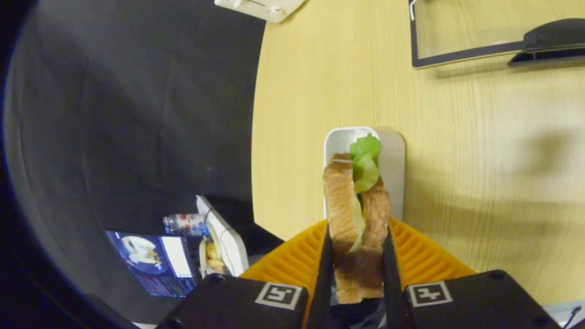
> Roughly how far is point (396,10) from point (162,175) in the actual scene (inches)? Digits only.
38.0
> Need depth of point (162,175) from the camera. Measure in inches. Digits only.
33.9
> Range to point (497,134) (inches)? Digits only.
5.4
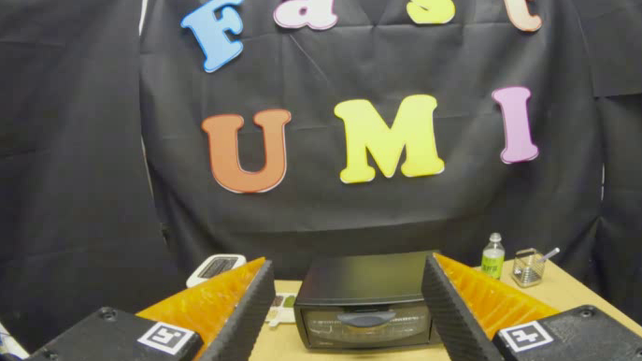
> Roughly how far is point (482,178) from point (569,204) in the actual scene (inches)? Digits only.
20.4
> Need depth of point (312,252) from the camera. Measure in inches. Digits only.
41.5
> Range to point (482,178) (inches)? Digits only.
38.2
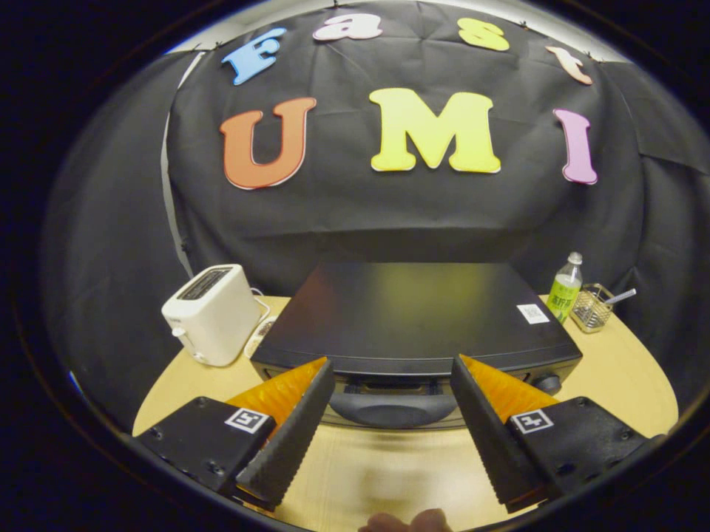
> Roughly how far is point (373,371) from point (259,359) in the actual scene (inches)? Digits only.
4.1
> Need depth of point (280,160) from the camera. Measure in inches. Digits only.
23.0
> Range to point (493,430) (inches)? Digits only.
2.3
